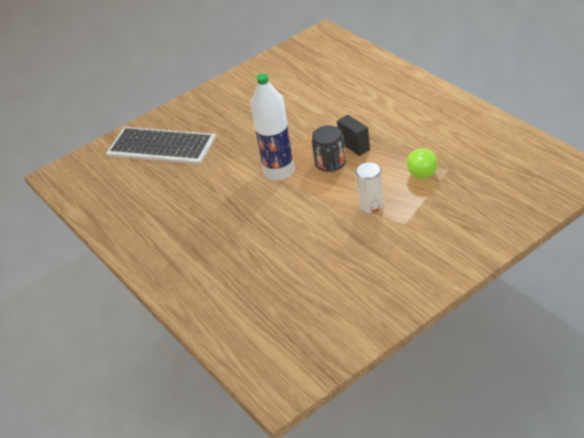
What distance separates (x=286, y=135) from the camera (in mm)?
2442

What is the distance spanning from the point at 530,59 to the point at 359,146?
5.454 feet

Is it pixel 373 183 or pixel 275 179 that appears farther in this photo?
pixel 275 179

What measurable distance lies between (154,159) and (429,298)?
963 millimetres

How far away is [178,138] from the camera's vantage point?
8.861 feet

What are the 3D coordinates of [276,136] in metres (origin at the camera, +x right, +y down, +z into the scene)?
(-0.040, -0.219, 2.421)

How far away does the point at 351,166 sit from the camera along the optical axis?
2.52 m

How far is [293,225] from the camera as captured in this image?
93.36 inches

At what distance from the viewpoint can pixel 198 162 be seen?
8.570 ft

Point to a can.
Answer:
(370, 187)

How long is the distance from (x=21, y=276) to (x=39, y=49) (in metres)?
1.62

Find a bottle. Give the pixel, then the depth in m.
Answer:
[272,130], 2.406 m

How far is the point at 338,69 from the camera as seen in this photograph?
2.89 m

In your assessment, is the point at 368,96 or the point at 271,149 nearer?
the point at 271,149

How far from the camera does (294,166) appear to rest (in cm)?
254.2

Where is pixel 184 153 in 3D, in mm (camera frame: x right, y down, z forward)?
(-310, -188, 2637)

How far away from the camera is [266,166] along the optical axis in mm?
2497

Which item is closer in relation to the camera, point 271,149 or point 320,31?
point 271,149

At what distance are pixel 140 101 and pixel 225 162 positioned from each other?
5.094 feet
